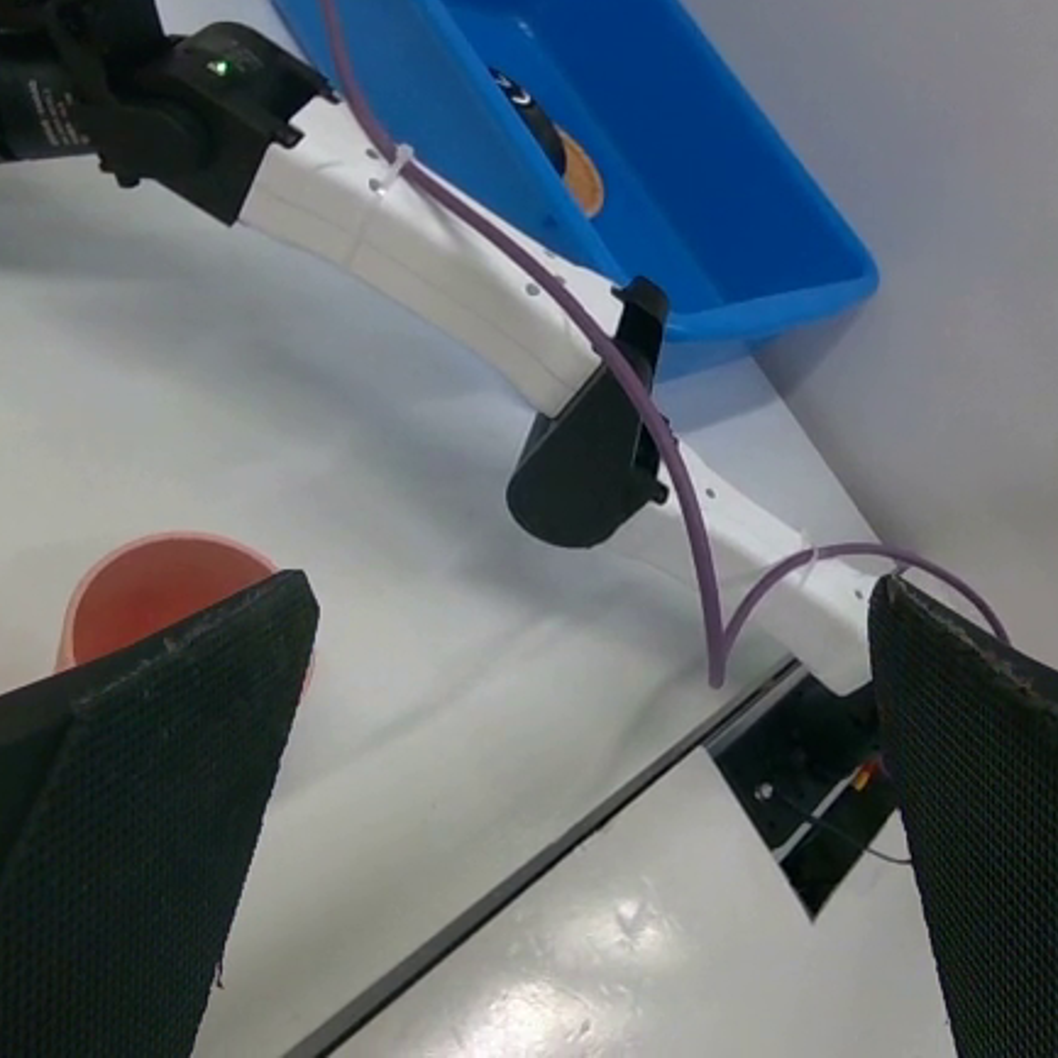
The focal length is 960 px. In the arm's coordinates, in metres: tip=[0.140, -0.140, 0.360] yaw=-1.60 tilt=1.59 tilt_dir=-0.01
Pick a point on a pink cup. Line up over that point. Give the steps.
Pink cup: pixel (160, 580)
Where the gripper would land: (70, 1008)
Gap right in the picture ≈ -0.036 m, after correcting for the viewing angle (in raw pixels, the point is right of the landing spot)
Gap up in the picture ≈ 0.127 m
Picture right, in the arm's axes = (cos(yaw), sin(yaw)) = (cos(-1.60), sin(-1.60)) = (-0.029, -1.000)
Picture up, in the arm's axes = (-sin(yaw), cos(yaw)) = (1.000, -0.029)
Move = gap right · picture right + gap up · picture up = -0.036 · (-0.029, -1.000) + 0.127 · (1.000, -0.029) = (0.128, 0.032) m
Goal = tip + move = (0.140, -0.140) + (0.128, 0.032) = (0.268, -0.108) m
Length of the move = √(0.128² + 0.032²) = 0.132 m
Lined up before the move (within 0.02 m)? 0.132 ≥ 0.02, so no
